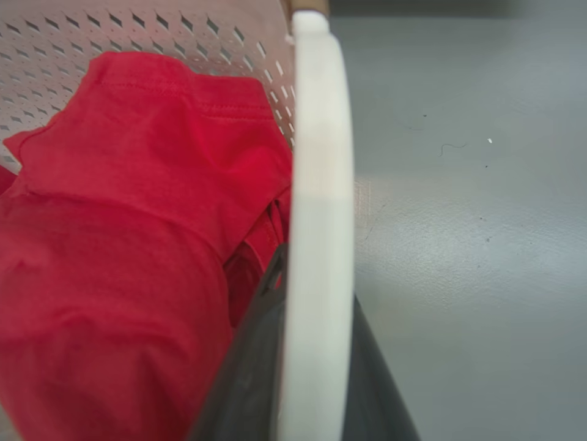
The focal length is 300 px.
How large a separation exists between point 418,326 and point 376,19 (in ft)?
0.768

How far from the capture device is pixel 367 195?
0.228 meters

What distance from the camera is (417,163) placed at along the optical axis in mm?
221

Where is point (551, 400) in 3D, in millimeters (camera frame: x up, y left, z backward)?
(-124, -179, -183)

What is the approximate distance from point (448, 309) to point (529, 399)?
8.3 centimetres

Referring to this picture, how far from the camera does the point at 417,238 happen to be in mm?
217

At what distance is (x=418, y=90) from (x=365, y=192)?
0.084 meters

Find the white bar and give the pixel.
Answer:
(317, 184)

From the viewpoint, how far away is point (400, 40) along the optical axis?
231 millimetres

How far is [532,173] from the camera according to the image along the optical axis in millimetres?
202

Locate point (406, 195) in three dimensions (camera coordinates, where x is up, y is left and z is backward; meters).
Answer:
(0.018, -0.084, -0.222)

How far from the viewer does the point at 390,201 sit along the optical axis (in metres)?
0.224

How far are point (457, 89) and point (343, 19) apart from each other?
103 mm

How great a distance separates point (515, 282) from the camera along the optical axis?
19.8cm

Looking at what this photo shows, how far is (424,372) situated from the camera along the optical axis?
20.4cm
